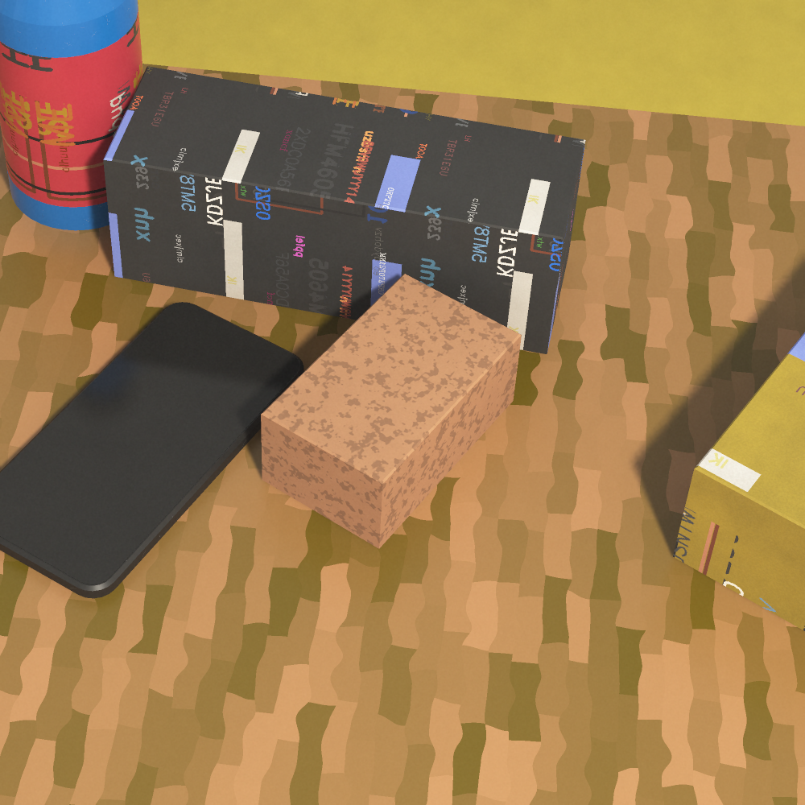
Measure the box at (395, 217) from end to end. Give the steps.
Actual size ~ 20.6 cm
Opposite edges: (104, 169), (569, 247)
Apparent size = sqrt((569 - 104)**2 + (247 - 169)**2) = 471 px
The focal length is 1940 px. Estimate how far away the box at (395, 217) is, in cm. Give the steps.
Depth = focal length * actual size / apparent size = 1940 * 20.6 / 471 = 84.8 cm
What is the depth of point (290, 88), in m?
0.99
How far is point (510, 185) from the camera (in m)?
0.84
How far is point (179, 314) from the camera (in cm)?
87.3
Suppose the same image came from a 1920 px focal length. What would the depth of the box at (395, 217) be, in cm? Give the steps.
Depth = focal length * actual size / apparent size = 1920 * 20.6 / 471 = 84.0 cm
